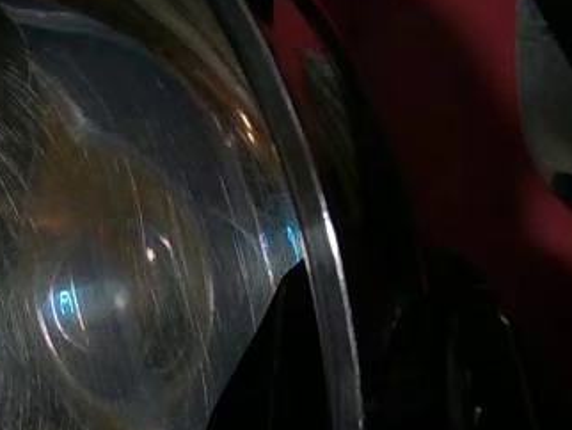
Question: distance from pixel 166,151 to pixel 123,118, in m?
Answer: 0.011 m

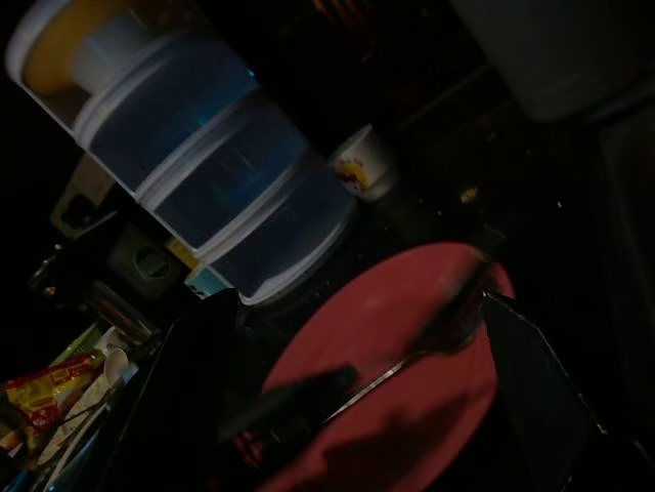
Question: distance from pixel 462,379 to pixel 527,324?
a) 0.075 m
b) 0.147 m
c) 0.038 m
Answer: b) 0.147 m

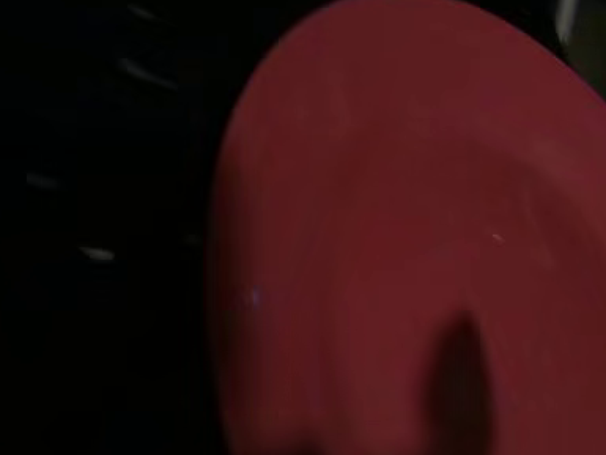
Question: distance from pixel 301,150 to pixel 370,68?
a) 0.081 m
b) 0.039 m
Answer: b) 0.039 m

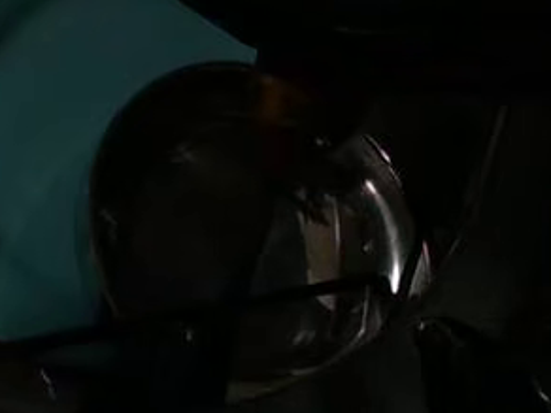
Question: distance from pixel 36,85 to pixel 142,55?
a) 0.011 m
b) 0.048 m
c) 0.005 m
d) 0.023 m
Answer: b) 0.048 m

